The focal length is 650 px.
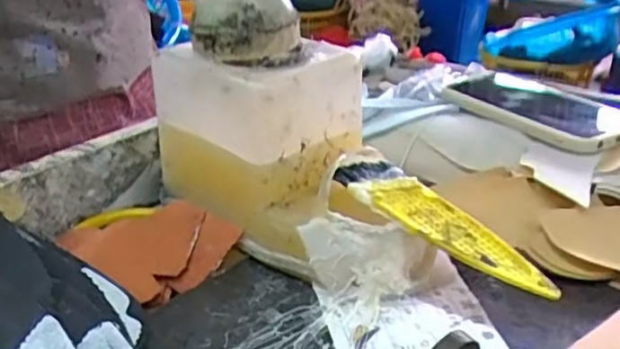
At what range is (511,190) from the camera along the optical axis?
0.47 m

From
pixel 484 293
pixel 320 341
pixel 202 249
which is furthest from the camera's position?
pixel 202 249

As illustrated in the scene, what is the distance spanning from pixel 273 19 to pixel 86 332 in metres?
0.23

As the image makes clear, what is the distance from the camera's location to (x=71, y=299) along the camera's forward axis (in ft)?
1.13

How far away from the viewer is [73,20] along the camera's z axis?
2.881 feet

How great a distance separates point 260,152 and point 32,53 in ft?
1.88

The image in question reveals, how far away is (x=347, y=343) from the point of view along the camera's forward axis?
0.35 meters

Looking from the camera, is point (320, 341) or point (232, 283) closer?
point (320, 341)

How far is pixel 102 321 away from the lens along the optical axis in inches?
13.20

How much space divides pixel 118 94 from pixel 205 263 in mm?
607

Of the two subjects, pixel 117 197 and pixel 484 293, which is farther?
pixel 117 197

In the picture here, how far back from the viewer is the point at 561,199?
0.47m

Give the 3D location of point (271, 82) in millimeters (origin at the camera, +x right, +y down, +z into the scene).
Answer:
(-24, -57, 403)

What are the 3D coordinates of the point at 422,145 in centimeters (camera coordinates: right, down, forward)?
(9.8, -2.5, 56.8)

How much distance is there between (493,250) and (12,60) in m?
0.71

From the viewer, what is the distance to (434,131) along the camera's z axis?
0.58 metres

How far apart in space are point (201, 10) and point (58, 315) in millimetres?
212

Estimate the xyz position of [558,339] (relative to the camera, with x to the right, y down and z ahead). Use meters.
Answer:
(0.138, 0.092, 0.362)

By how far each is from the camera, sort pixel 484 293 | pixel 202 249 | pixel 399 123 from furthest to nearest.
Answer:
pixel 399 123, pixel 202 249, pixel 484 293

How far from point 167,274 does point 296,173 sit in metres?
0.11

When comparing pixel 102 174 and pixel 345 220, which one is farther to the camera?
pixel 102 174

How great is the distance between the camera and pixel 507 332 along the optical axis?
37.2cm

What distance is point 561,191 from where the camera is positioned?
0.48 m
